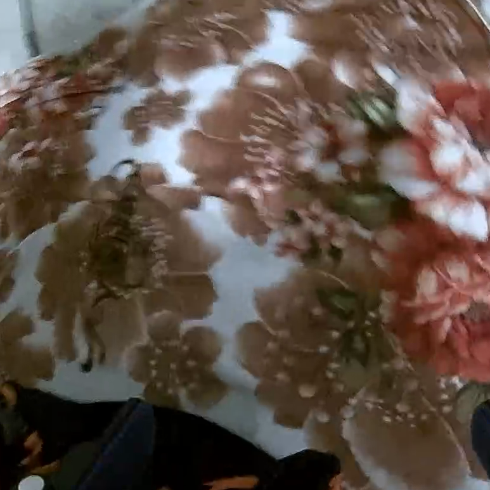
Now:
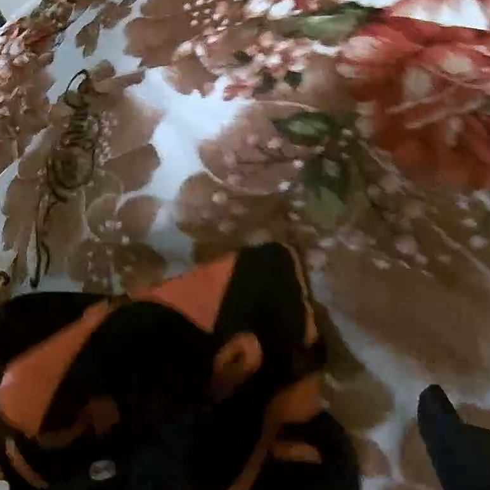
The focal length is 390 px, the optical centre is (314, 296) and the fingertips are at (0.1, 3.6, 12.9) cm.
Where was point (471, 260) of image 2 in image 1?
[441, 420]
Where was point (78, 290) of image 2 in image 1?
[140, 394]
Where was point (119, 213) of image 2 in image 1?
[184, 337]
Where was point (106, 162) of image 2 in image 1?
[162, 276]
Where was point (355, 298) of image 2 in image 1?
[368, 440]
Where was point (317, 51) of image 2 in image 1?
[357, 232]
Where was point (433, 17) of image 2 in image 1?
[449, 219]
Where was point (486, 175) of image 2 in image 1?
[460, 366]
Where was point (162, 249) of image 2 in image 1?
[226, 379]
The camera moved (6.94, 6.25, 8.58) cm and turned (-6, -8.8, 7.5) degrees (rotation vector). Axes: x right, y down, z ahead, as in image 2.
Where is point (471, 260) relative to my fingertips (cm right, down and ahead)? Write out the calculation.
Same point in image 1: (441, 420)
Lens distortion: too large to triangulate
Estimated depth ≈ 15.8 cm
Right of the camera ≈ 6.8 cm
Down from the camera ≈ -1.6 cm
Offset = (right, down, depth) - fingertips = (6.8, -1.6, 15.8) - (0.1, 3.6, 12.9) = (6.7, -5.2, 2.9) cm
Between the fingers? no
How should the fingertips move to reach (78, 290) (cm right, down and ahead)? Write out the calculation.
Same point in image 1: (140, 394)
Lens distortion: too large to triangulate
Estimated depth ≈ 22.4 cm
Right of the camera ≈ -15.6 cm
Down from the camera ≈ -0.4 cm
Offset = (right, down, depth) - fingertips = (-15.6, -0.4, 22.4) - (0.1, 3.6, 12.9) = (-15.7, -4.0, 9.5) cm
Between the fingers? no
